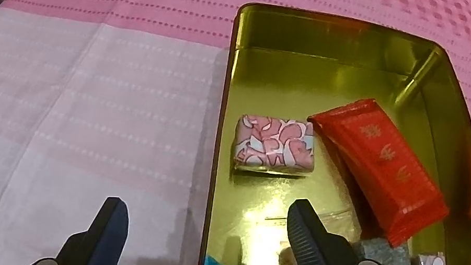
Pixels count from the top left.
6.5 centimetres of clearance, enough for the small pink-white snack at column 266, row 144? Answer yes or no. Yes.
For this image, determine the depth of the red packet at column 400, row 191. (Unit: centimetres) 16.6 centimetres.
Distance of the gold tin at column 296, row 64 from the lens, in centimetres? 24.7 centimetres.
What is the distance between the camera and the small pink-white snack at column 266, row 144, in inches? 7.3 inches.
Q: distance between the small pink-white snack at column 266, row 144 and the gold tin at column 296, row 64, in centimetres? 9.3 centimetres.
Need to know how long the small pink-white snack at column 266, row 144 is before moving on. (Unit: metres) 0.048 metres.
